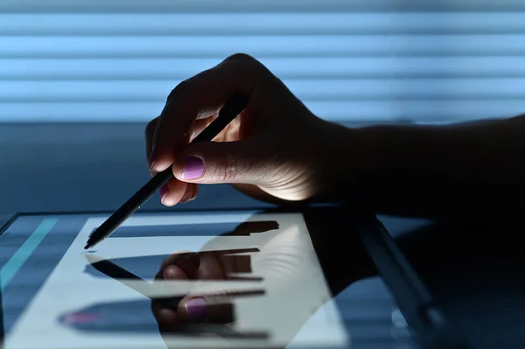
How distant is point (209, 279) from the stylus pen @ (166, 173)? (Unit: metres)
About 0.106m apart.
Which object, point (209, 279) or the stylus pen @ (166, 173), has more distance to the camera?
The farther one is the stylus pen @ (166, 173).
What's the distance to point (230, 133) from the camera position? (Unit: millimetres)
Point (230, 133) sits about 727mm away.
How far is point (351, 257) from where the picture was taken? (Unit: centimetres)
Point (351, 257) sits about 56.5cm away.
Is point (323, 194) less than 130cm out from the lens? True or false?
True
